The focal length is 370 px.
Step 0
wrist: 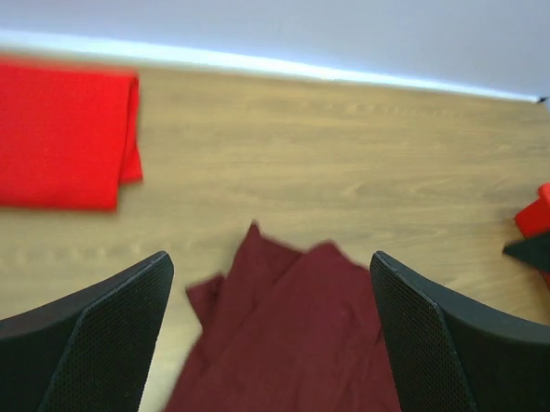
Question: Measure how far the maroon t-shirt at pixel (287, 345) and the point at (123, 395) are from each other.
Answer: ~31.6 cm

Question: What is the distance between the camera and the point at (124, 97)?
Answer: ~48.1 cm

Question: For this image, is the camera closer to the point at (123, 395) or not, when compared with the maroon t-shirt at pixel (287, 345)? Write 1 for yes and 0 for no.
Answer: 1

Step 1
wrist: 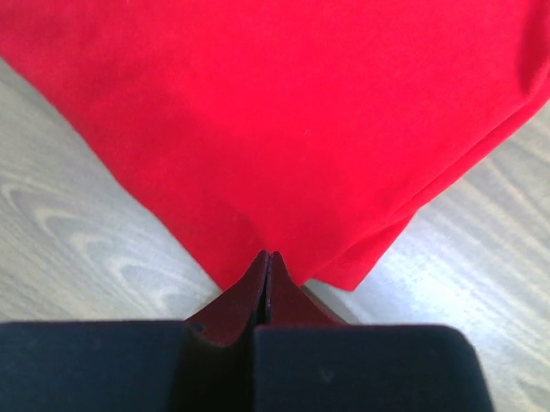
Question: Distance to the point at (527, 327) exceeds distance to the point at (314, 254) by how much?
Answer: ~2.9 cm

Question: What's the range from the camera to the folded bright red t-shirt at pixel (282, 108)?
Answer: ~16.0 cm

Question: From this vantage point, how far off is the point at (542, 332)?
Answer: ~19.8 cm

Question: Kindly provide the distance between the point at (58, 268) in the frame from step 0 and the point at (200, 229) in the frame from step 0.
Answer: ~15.4 cm

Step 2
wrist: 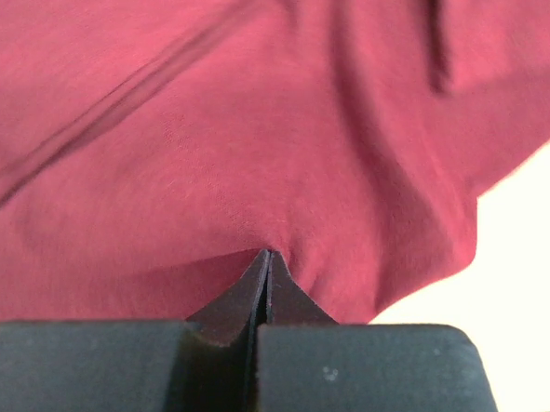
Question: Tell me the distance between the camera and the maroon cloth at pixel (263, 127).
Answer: ~14.3 cm

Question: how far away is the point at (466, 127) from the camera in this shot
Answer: ~16.9 cm

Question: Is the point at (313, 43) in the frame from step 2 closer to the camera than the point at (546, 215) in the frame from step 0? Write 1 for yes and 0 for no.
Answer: 1

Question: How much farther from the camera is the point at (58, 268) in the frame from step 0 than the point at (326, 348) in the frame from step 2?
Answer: 35.3 cm

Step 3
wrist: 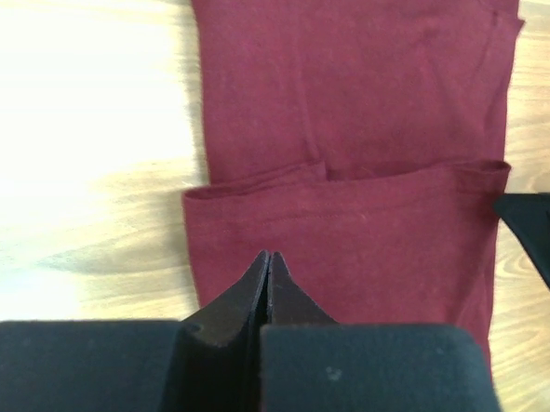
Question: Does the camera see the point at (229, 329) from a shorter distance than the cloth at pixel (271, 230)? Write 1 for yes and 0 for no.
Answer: 1

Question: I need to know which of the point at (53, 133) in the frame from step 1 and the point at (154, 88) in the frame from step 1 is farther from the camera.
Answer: the point at (53, 133) in the frame from step 1

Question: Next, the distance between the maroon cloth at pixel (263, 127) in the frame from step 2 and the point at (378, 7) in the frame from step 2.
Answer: ~6.6 cm

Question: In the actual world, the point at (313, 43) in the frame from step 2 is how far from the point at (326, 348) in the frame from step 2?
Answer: ~13.3 cm

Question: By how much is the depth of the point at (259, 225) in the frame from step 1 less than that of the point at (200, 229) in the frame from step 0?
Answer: 27.9 cm

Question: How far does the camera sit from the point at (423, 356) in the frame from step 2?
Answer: ~3.1 cm

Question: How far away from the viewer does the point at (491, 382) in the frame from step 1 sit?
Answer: ~20.1 cm

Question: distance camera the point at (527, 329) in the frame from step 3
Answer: ~33.5 cm

